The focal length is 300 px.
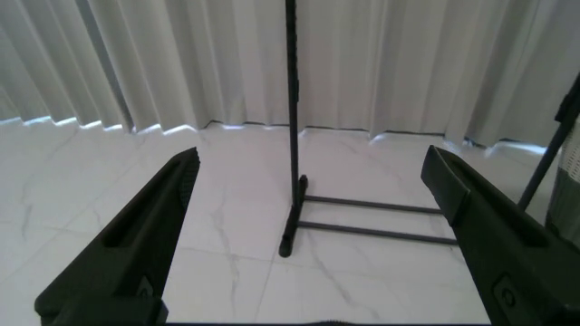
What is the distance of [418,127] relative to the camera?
4.911 feet

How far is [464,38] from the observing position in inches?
46.93

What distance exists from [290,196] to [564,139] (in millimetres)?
858

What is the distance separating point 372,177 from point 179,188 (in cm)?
118.4

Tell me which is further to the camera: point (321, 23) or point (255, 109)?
point (255, 109)

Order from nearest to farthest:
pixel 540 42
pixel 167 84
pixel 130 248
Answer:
pixel 130 248 < pixel 540 42 < pixel 167 84

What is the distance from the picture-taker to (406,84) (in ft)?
4.521

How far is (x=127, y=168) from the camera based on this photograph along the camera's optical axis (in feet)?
4.506

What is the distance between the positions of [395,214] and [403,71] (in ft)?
2.181

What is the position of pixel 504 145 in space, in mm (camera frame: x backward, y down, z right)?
(-1434, -93, 1057)

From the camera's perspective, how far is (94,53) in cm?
140.2

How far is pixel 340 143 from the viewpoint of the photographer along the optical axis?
4.962ft

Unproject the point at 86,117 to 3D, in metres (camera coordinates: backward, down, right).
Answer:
(-1.670, -0.269, -1.153)

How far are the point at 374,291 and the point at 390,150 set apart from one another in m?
0.773

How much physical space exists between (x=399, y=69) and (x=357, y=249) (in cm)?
84.6

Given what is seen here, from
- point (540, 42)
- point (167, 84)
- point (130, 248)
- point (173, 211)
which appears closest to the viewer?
point (130, 248)

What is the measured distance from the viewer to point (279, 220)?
1.103 m

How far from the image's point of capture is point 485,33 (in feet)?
3.775

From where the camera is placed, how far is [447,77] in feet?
4.296

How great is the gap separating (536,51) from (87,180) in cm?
196.2

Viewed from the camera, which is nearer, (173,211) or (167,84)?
(173,211)

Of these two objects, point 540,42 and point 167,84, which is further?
point 167,84

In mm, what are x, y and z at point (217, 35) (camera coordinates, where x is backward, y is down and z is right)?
(-1322, -579, -317)
